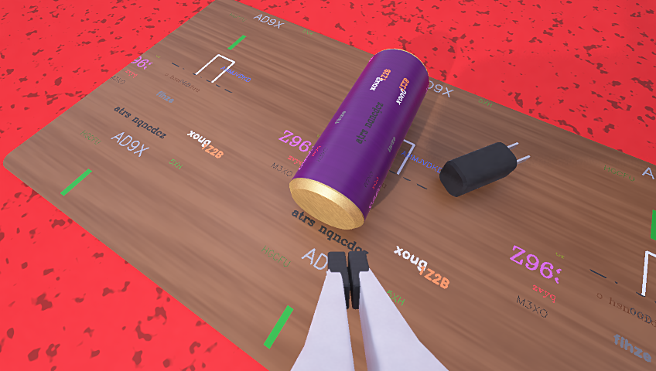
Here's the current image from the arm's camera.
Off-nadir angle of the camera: 27°
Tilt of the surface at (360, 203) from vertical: 38°
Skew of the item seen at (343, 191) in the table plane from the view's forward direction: 27°
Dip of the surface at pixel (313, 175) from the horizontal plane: 21°
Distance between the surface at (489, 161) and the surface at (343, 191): 0.11 m
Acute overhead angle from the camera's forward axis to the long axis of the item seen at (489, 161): 67°
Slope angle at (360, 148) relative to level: 15°
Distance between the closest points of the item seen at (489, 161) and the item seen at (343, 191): 0.03 m
